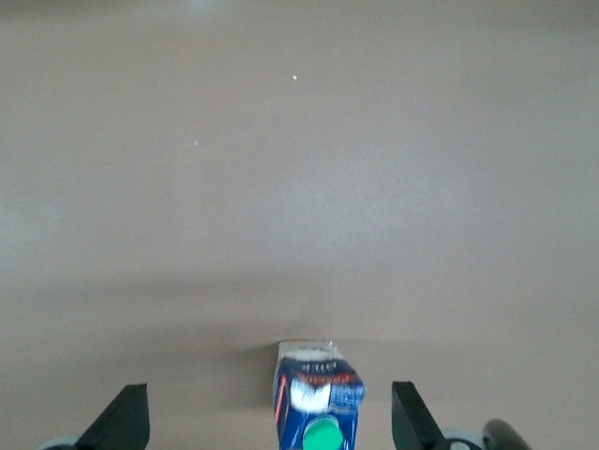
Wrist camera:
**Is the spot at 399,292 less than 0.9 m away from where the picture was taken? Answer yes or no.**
yes

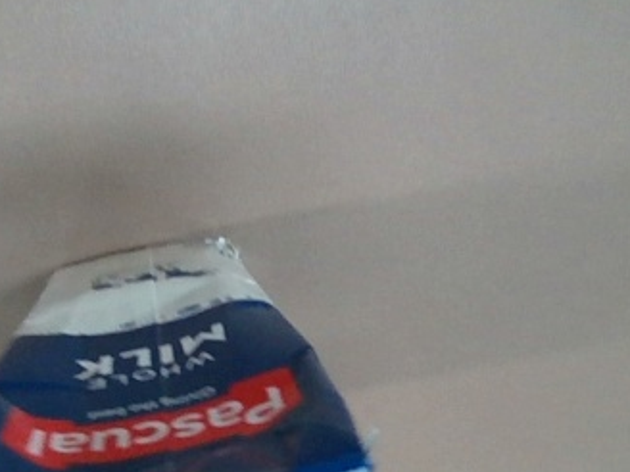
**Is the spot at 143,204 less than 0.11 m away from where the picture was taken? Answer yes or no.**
no

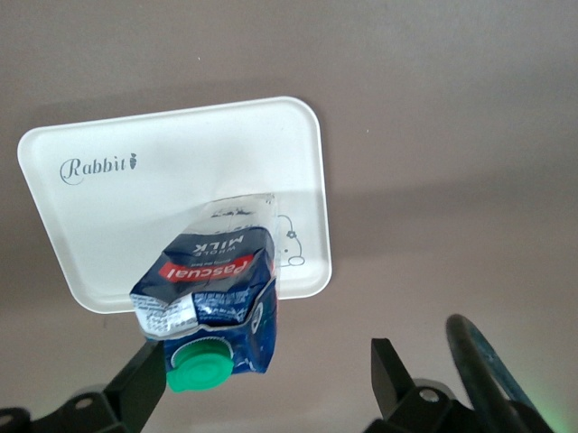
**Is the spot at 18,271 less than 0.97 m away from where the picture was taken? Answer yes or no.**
yes

